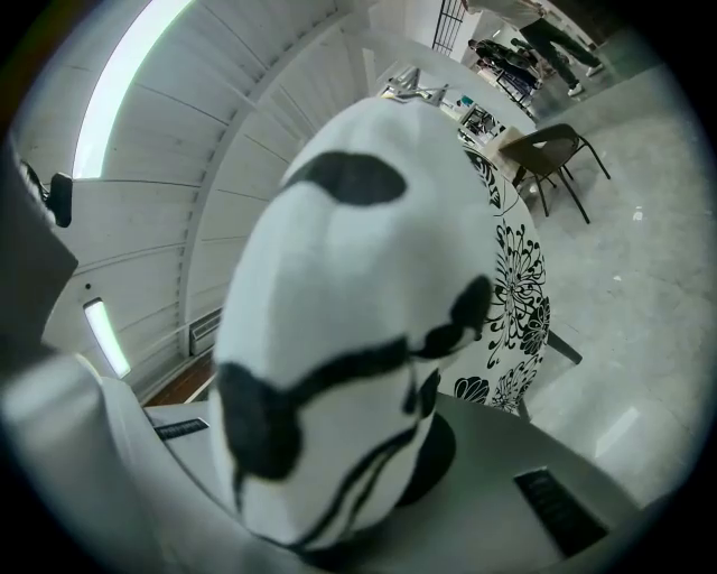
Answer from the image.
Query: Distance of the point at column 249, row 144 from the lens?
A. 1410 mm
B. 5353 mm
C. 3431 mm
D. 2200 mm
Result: A
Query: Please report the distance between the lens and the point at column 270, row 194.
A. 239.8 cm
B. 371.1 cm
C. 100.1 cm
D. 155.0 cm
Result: A
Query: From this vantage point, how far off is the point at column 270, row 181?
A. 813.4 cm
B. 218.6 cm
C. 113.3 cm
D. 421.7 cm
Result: B
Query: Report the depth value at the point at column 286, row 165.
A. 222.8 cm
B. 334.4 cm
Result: A
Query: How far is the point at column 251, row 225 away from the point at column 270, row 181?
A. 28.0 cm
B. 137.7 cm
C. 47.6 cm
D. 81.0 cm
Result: D
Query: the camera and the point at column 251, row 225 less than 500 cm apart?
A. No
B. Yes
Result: B
